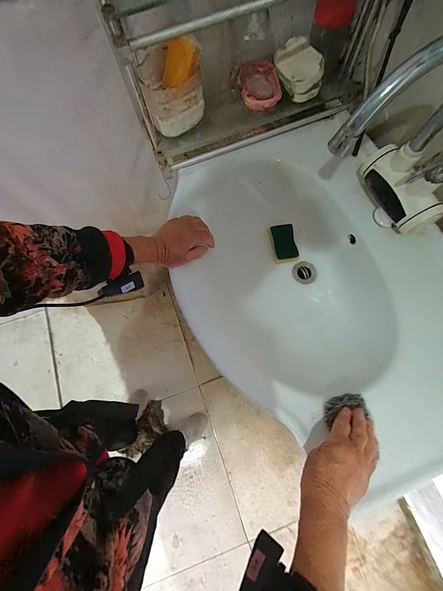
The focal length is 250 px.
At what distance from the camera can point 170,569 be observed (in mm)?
976

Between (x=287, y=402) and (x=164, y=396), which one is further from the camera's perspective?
(x=164, y=396)

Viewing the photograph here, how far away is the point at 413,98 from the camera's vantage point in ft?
1.543

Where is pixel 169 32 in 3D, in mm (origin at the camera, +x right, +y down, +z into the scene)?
(-72, -360, 345)

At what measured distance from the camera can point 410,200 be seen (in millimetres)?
435

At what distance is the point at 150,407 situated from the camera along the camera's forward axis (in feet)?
3.724

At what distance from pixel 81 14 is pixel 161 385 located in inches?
45.57

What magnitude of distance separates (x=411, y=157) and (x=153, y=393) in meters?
1.183

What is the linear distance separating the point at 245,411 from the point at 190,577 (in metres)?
0.648

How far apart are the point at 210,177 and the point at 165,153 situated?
0.104 m

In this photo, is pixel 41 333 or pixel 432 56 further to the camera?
pixel 41 333

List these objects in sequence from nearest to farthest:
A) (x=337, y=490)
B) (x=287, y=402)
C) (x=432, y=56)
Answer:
(x=432, y=56)
(x=337, y=490)
(x=287, y=402)

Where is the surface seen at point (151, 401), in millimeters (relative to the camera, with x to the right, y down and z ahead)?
(-319, 480, 1146)

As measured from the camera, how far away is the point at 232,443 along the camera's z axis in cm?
110.3

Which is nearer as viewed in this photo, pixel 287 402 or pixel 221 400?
pixel 287 402

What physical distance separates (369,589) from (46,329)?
173.9 centimetres

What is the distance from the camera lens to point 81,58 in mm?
446

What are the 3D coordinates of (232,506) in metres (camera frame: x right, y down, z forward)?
(0.046, 0.857, 1.023)

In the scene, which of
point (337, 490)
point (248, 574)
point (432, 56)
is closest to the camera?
point (432, 56)

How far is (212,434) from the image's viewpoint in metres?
1.112

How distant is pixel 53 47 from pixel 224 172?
346 millimetres

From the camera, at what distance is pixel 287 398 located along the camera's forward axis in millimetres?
426

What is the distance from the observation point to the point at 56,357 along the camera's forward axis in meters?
1.209
